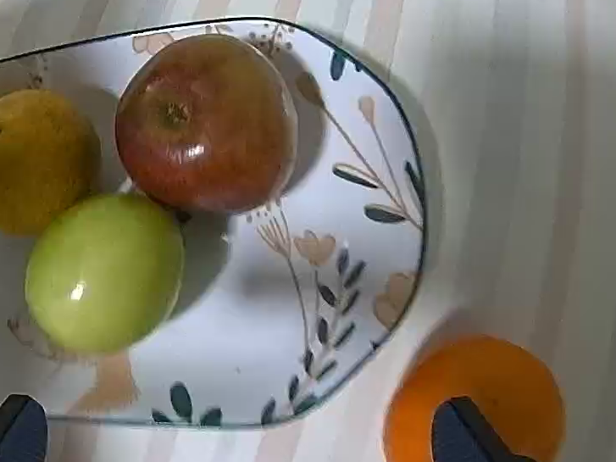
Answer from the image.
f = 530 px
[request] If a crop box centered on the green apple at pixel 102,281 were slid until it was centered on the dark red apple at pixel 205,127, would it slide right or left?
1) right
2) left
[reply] 1
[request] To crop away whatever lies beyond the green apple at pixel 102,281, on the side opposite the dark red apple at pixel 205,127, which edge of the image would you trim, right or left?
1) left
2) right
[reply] 1
